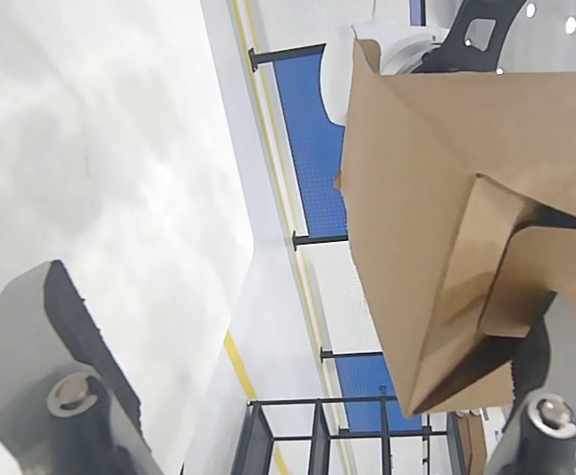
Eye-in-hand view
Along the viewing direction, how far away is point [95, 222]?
That's 13.2 inches.

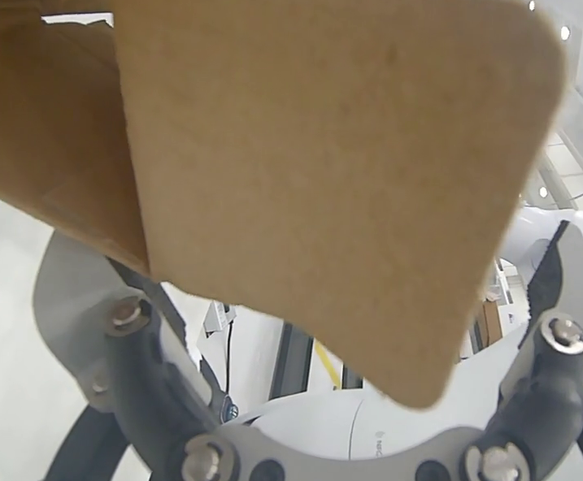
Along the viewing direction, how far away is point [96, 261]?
That's 3.6 inches.

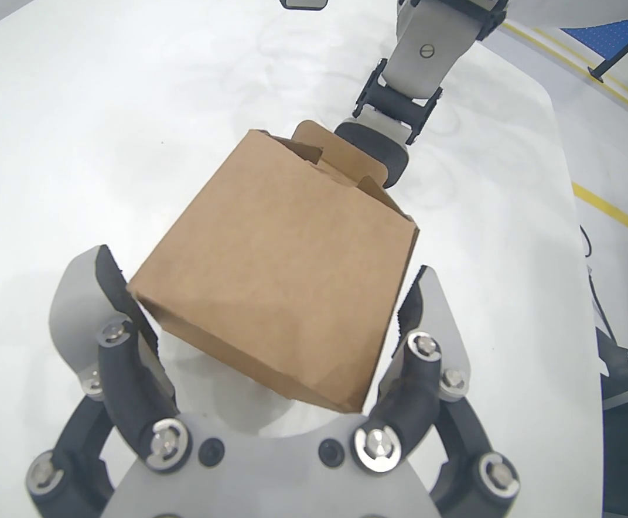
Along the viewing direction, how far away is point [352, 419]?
That's 2.5 inches.

